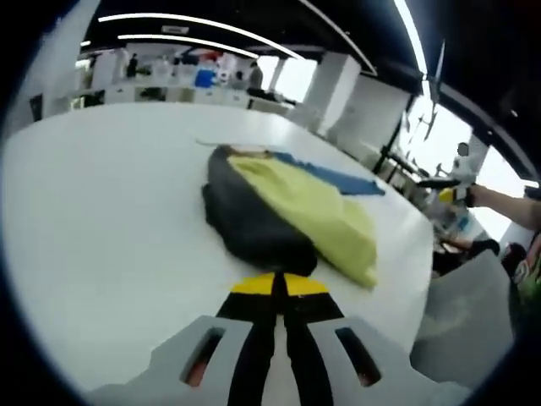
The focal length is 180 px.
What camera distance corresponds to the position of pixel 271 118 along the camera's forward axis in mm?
1010

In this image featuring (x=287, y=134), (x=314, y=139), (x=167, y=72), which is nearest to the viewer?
(x=287, y=134)

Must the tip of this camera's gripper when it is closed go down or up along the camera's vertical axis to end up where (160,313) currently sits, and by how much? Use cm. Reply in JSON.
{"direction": "down", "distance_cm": 5.0}

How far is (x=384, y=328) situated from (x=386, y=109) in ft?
16.883

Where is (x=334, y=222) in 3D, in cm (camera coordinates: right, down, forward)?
(7.9, 3.3, 23.9)

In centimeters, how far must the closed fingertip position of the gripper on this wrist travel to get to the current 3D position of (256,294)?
4.0

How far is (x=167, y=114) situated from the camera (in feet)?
1.769

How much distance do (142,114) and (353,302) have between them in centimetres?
79.9

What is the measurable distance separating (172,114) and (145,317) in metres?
0.688

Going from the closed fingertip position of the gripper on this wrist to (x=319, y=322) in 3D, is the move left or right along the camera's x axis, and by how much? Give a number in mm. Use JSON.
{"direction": "right", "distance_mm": 20}

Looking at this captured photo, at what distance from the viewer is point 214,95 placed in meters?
1.903

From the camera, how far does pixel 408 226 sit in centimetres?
44.2

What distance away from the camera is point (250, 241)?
0.184 m

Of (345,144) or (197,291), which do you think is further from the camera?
(345,144)

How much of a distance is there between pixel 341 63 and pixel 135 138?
472.3 cm

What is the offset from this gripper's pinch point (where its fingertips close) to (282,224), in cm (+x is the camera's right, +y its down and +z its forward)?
(0.9, -2.1, 8.3)

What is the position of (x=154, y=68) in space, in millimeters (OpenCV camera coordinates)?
(-1400, -1491, 1255)

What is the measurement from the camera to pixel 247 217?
0.708 ft

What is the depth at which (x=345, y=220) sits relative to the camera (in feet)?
0.803

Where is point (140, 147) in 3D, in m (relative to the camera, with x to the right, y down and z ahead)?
(-0.304, -0.115, 0.302)

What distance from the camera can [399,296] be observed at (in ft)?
0.685

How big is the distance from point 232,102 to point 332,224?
2427mm

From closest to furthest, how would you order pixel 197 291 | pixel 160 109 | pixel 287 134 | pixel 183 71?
pixel 197 291 < pixel 160 109 < pixel 287 134 < pixel 183 71

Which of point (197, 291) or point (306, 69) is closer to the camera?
point (197, 291)

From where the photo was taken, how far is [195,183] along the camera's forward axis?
0.898ft

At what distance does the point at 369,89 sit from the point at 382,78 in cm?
55.2
